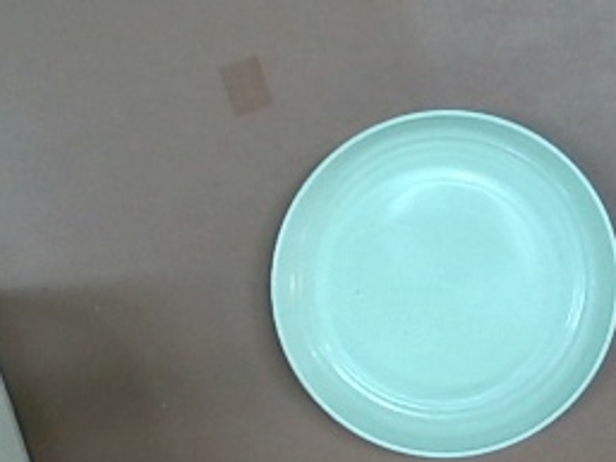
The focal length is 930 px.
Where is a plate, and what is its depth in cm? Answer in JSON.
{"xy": [447, 254], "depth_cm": 54.3}
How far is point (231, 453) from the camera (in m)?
0.561
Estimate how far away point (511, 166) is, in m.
0.533
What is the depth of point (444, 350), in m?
0.548
